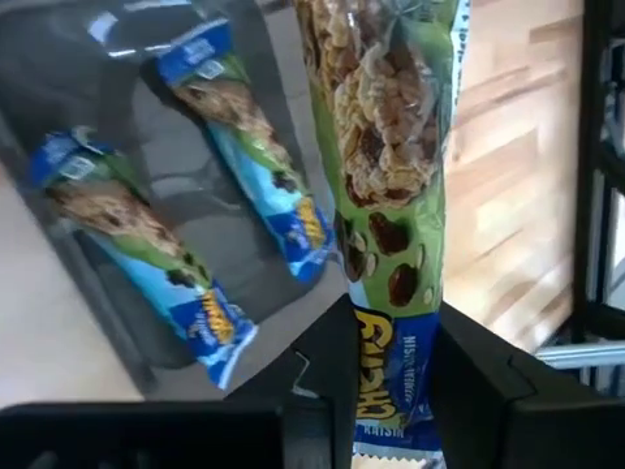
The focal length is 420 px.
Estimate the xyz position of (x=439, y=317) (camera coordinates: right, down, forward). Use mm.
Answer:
(27, 17, 86)

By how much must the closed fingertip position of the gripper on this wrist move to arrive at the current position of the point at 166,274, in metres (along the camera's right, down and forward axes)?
(-0.083, -0.003, 0.081)

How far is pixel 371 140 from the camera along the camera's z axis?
7.3cm

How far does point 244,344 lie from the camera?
9.10 inches

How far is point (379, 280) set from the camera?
8.0 cm

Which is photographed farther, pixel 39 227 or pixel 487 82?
pixel 487 82

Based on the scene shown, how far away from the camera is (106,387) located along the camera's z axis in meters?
0.215

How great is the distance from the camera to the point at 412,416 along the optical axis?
86 millimetres

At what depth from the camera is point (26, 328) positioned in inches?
7.50

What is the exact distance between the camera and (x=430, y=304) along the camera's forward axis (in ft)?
0.265

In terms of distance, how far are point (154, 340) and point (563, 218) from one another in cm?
43.9

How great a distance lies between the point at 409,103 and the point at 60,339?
0.639ft

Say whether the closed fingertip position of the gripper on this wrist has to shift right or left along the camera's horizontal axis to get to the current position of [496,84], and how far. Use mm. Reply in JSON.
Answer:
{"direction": "right", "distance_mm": 131}

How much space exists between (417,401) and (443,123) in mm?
56

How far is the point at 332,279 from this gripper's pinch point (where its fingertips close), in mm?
165

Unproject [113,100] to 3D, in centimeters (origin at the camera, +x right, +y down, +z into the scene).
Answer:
(-8.3, -5.6, 18.6)

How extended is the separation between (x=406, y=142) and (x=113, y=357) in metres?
0.195

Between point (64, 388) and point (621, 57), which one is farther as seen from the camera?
point (621, 57)

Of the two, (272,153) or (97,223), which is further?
(272,153)

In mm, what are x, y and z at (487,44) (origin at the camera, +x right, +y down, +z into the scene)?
(136, -147, 315)

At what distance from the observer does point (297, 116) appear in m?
0.233

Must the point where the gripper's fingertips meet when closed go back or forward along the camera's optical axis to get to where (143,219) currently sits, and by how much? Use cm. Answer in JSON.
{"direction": "forward", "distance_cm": 7.2}

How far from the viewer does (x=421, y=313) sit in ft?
0.266

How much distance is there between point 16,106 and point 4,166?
0.93 inches

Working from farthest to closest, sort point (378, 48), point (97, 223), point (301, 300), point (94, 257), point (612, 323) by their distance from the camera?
point (612, 323)
point (301, 300)
point (94, 257)
point (97, 223)
point (378, 48)

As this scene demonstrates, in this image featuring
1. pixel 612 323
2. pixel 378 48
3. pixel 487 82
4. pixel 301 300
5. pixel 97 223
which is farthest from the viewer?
pixel 612 323

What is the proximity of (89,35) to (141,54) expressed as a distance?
19mm
